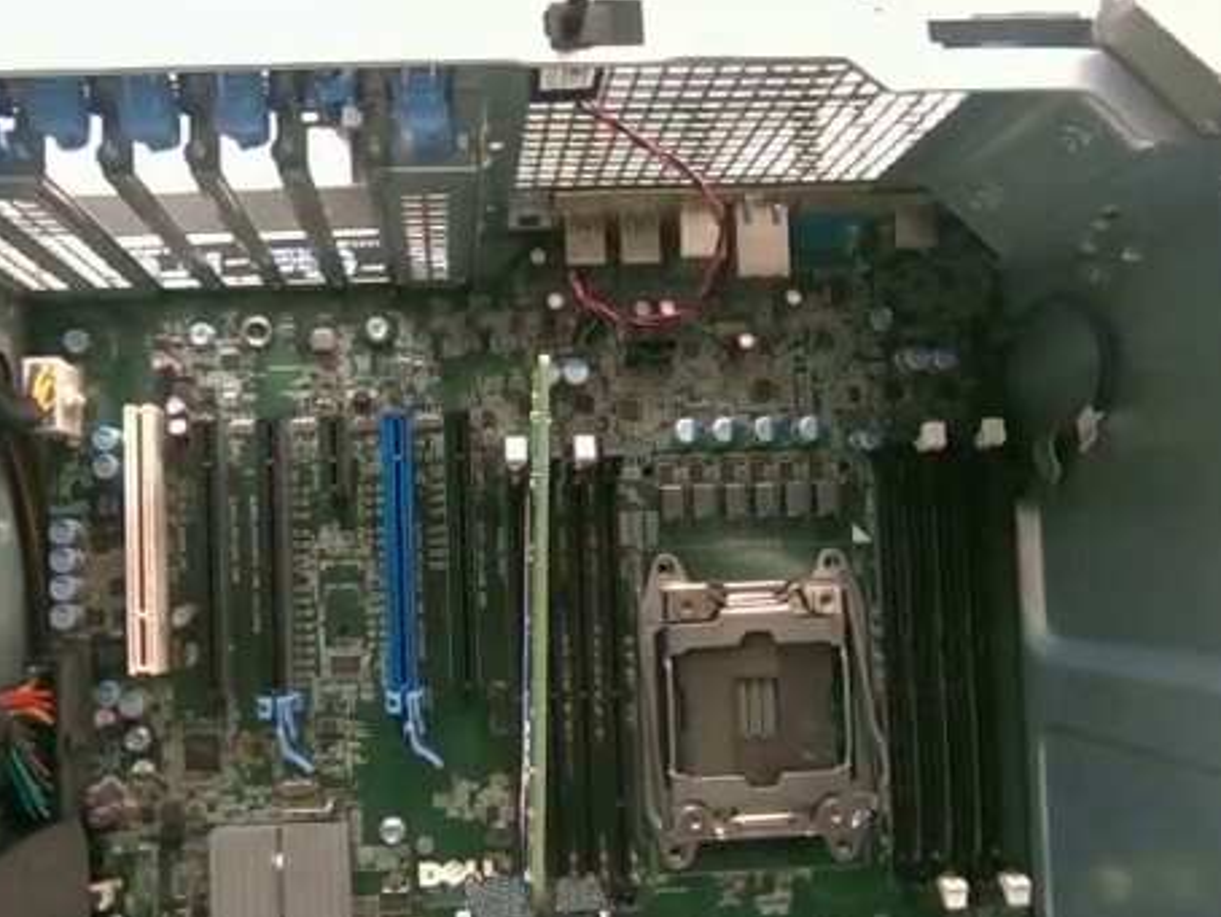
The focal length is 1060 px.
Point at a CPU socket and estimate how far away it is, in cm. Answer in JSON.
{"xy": [759, 735], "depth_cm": 34.8}
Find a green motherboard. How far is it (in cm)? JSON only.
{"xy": [334, 719], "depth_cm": 34.6}
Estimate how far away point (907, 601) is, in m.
0.35
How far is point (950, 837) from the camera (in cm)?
34.6
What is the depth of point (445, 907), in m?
0.34
